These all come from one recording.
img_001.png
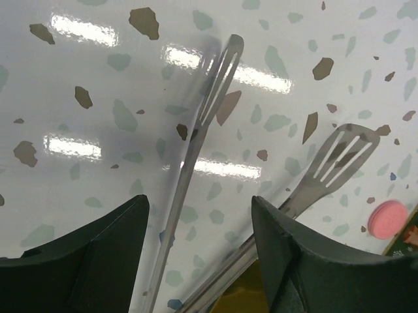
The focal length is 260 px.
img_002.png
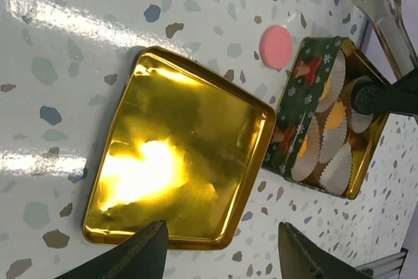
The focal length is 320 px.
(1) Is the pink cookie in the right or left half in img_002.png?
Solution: right
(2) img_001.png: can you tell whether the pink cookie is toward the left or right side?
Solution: right
